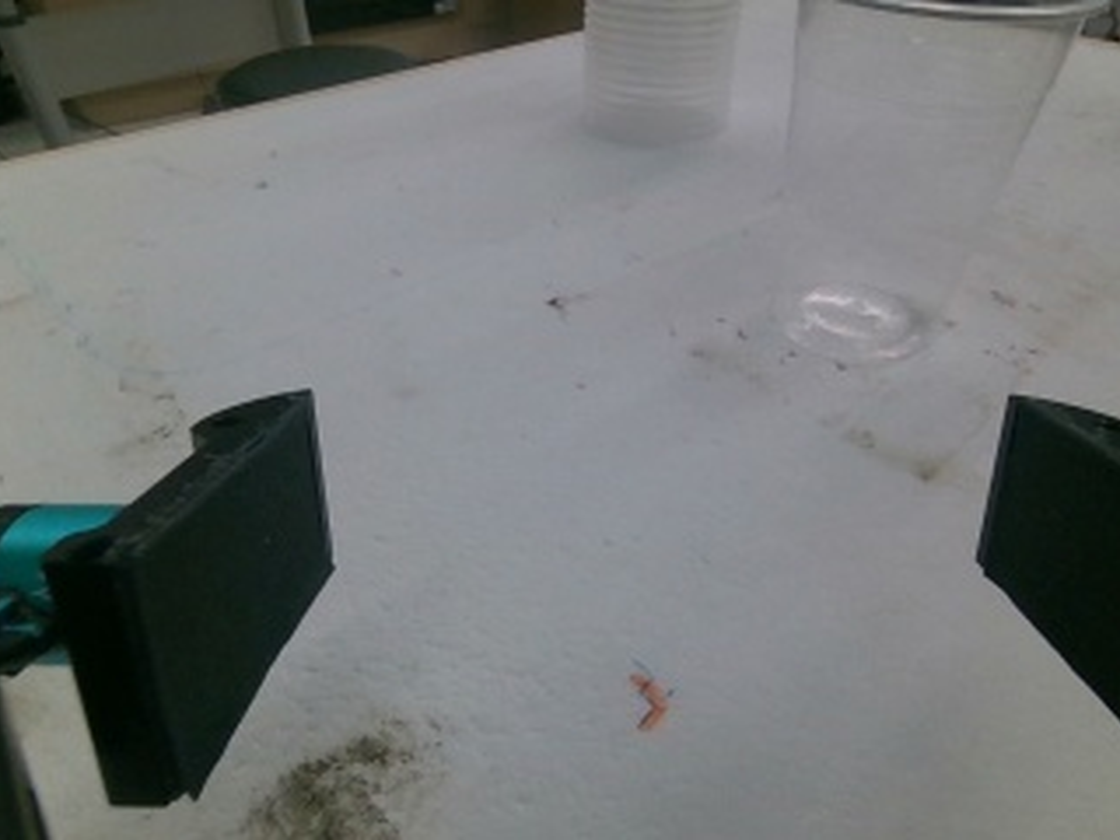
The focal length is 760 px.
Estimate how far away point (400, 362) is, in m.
0.214
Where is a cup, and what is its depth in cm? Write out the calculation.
Location: (659, 43)
Opposite edges: (586, 71), (729, 71)
Size in pixels = 729 − 586 = 143 px
Real size ≈ 6.4 cm
Depth = focal length × real size / size in pixels = 760 × 6.4 / 143 = 34.0 cm
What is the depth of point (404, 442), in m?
0.187
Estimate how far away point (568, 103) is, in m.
0.397
